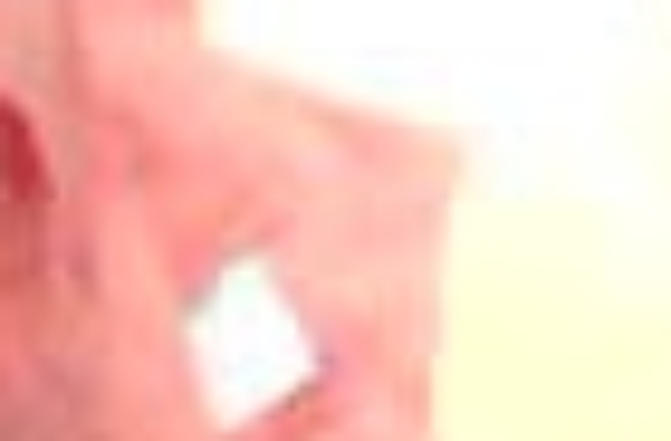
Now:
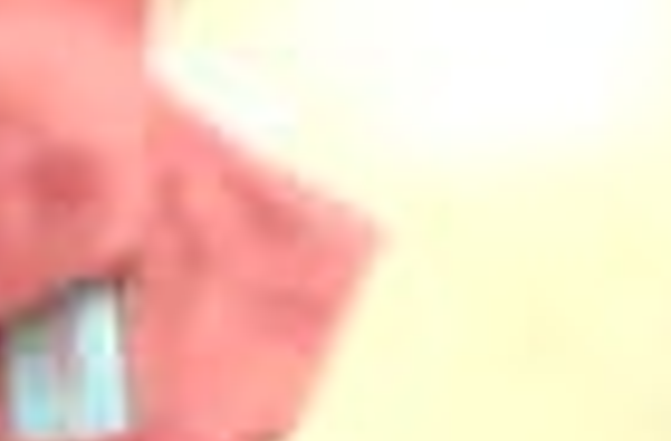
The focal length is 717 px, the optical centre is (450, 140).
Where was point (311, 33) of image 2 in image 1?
[259, 46]
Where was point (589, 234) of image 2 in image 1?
[539, 269]
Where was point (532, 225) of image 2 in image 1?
[480, 257]
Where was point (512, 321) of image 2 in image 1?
[457, 357]
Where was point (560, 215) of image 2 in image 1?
[510, 248]
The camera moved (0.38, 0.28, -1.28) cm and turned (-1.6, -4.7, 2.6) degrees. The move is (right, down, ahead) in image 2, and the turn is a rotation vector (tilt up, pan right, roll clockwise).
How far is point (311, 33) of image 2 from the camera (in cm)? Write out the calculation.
In image 1: (259, 46)
Lens distortion: small
Corrected for the turn = (259, 46) rotated by (1.6, 4.7, -2.6) degrees = (316, 35)
Disparity in x = 316 - 311 = 5 px, too small to triangulate
Estimated depth ≈ 28.3 cm
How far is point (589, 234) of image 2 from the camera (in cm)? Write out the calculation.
In image 1: (539, 269)
Lens distortion: small
Corrected for the turn = (539, 269) rotated by (1.6, 4.7, -2.6) degrees = (604, 245)
Disparity in x = 604 - 589 = 15 px
Pixels from centre = 604 - 450 = 154 px
Depth = (focal length × move right - pixels from centre × move ahead) / disparity = (717 × 0.38 - 154 × (-1.28)) / 15 = (272.46 - (-197.12)) / 15 = 469.58 / 15 = 31.3 cm
